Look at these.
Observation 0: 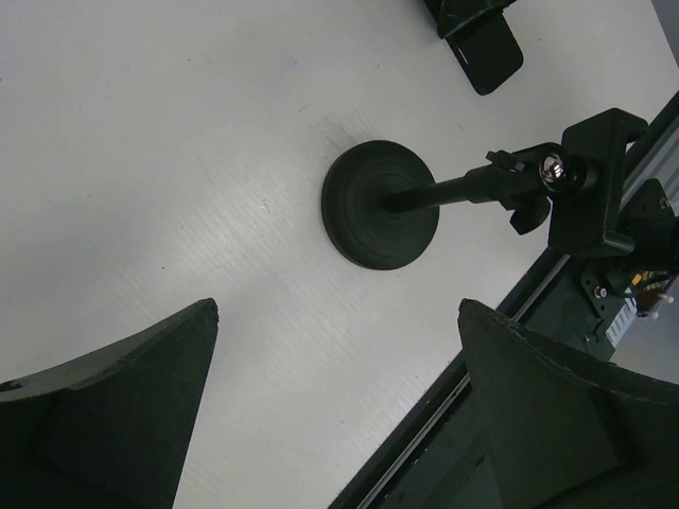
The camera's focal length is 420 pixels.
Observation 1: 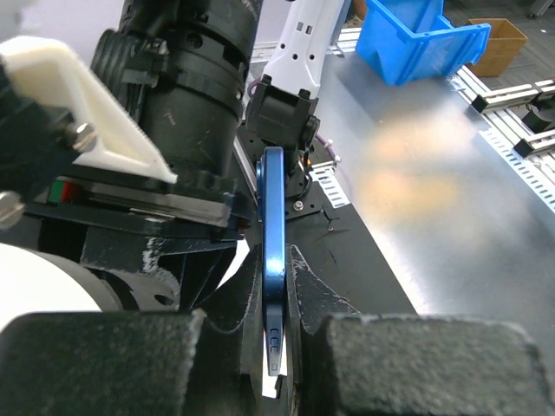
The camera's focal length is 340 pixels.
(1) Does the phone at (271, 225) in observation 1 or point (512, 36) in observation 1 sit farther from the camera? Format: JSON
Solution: {"result": "point (512, 36) in observation 1"}
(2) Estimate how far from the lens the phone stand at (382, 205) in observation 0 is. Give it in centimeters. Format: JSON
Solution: {"result_cm": 35.1}
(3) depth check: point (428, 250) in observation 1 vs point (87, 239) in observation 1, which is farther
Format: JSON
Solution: {"result": "point (428, 250) in observation 1"}
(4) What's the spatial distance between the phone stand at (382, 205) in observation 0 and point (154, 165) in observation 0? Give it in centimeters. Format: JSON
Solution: {"result_cm": 17.8}
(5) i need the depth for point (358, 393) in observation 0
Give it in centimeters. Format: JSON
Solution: {"result_cm": 36.1}
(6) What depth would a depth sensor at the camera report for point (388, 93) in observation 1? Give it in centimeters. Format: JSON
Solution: {"result_cm": 67.7}
